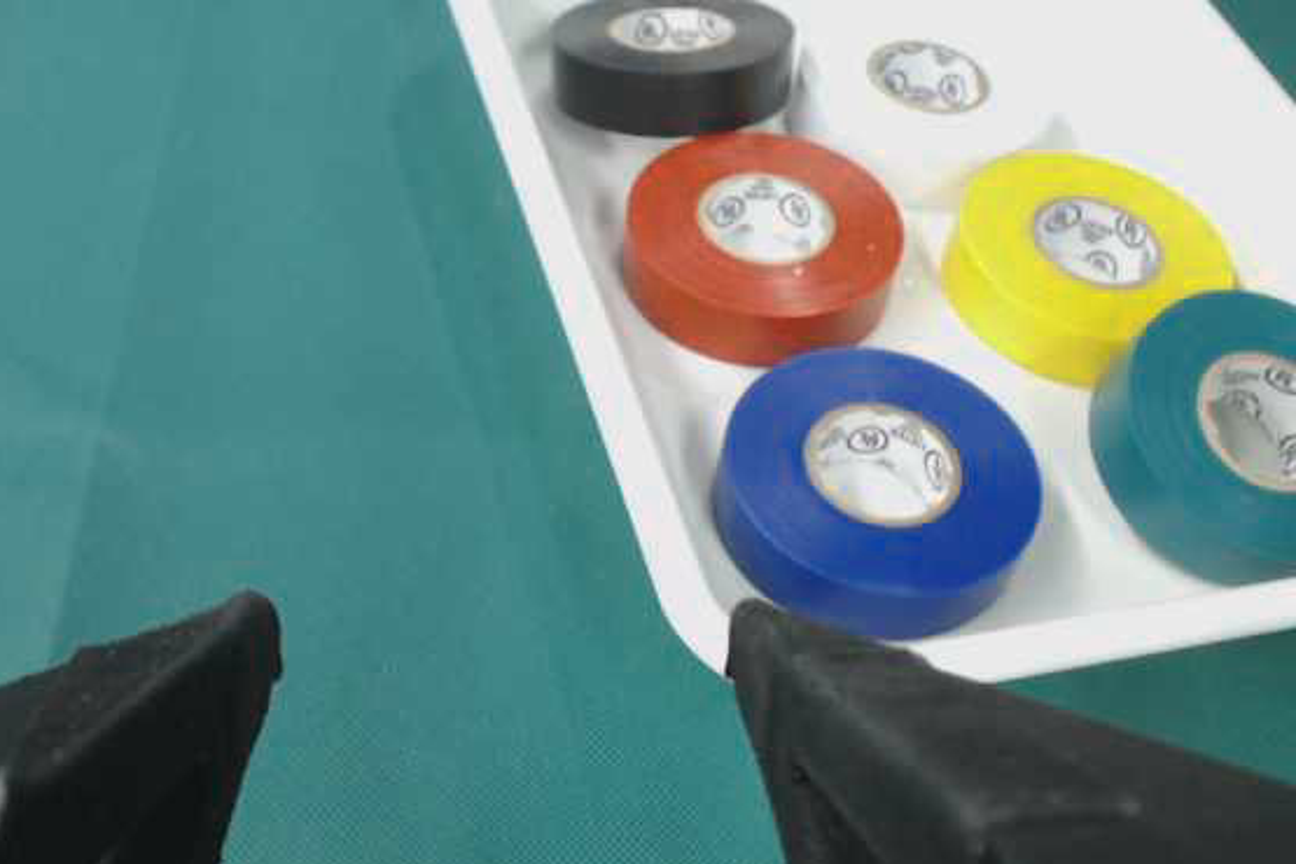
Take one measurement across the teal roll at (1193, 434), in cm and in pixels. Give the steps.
Physical size ≈ 6.8 cm
Edge pixels: (1193, 297), (1193, 573)
Size in pixels = 573 - 297 = 276 px
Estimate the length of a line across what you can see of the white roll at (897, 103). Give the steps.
Physical size ≈ 7.5 cm
Edge pixels: (792, 103), (1049, 103)
Size in pixels = 1049 - 792 = 257 px
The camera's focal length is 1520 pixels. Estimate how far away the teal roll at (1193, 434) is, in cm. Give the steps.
Distance = focal length * physical size / size in pixels = 1520 * 6.8 / 276 = 37.4 cm
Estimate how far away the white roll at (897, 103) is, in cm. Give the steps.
Distance = focal length * physical size / size in pixels = 1520 * 7.5 / 257 = 44.4 cm
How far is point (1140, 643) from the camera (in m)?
0.302
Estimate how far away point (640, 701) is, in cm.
33.4
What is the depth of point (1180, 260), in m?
0.403
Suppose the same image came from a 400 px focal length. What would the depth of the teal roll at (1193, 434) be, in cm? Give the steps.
Distance = focal length * physical size / size in pixels = 400 * 6.8 / 276 = 9.9 cm
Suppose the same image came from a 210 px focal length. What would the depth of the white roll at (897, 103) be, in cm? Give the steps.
Distance = focal length * physical size / size in pixels = 210 * 7.5 / 257 = 6.1 cm
